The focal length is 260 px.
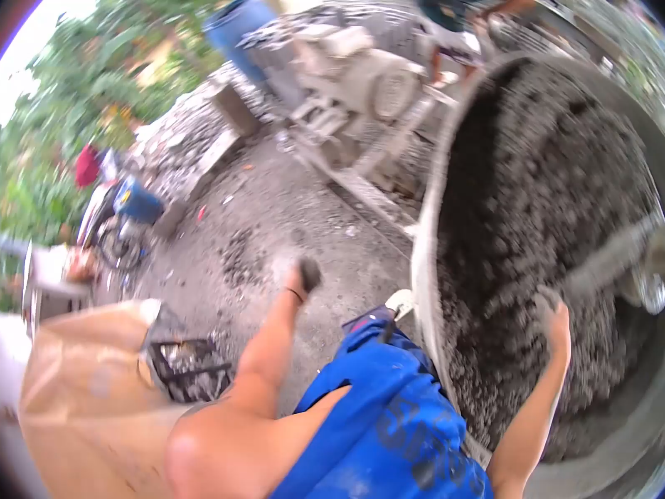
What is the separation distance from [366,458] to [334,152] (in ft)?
3.22

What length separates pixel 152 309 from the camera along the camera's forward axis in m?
0.90

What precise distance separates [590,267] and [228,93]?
2.14 metres

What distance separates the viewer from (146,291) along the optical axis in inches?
81.87

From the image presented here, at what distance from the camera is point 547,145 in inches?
15.40

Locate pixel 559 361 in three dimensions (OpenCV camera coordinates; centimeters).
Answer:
(38.8, 18.8, 27.9)

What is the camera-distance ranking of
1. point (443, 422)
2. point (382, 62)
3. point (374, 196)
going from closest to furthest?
point (443, 422), point (382, 62), point (374, 196)

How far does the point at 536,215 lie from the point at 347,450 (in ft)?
1.93

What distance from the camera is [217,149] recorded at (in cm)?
198.6

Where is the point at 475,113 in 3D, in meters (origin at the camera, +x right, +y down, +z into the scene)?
(0.357, -0.349, 0.509)

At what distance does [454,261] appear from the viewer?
0.58m

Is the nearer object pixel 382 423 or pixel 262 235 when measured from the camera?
pixel 382 423

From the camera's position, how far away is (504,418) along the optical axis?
465 mm

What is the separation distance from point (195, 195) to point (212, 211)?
0.22m

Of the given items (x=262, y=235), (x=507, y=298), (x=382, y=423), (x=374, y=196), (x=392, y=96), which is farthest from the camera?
(x=262, y=235)

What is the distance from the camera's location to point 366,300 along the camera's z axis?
146.4 centimetres

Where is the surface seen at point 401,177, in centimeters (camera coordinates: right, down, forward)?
(33.6, -35.1, 119.2)

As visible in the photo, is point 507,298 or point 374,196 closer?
point 507,298

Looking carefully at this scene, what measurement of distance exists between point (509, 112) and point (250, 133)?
1987mm

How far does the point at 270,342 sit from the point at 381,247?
115.1 centimetres

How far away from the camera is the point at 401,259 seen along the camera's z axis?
1.46 m

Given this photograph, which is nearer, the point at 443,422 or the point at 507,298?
the point at 443,422

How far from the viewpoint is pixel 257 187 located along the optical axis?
189.6 centimetres
